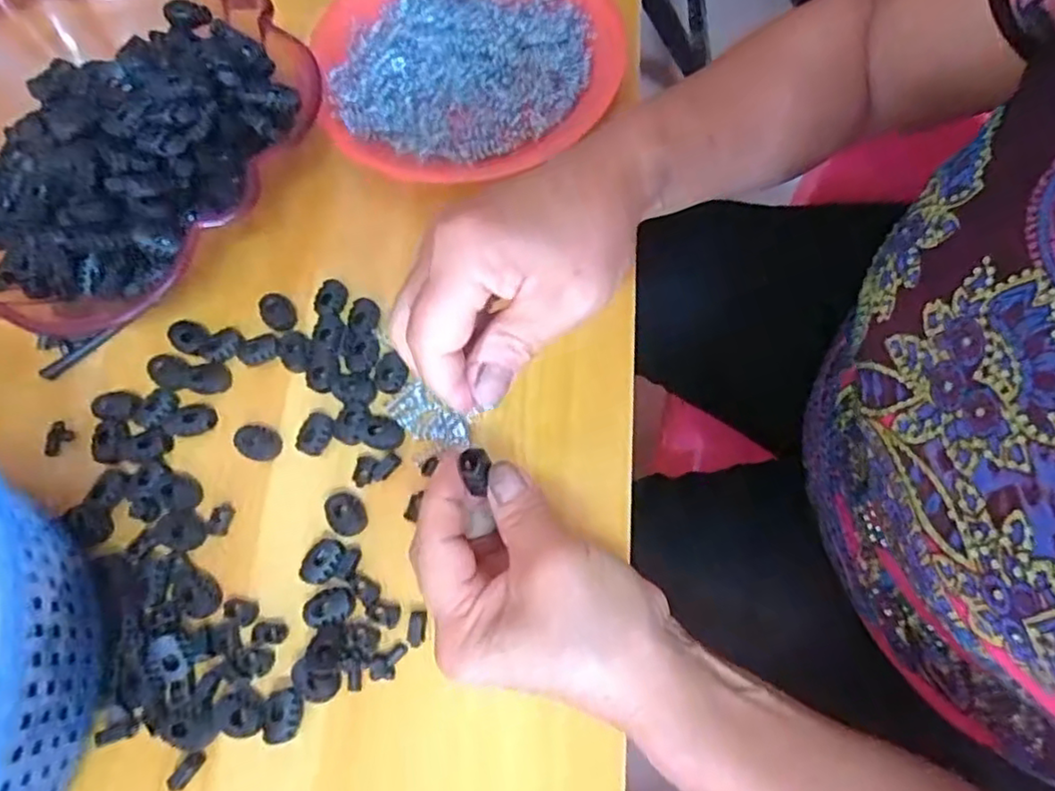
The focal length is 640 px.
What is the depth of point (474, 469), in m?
0.26
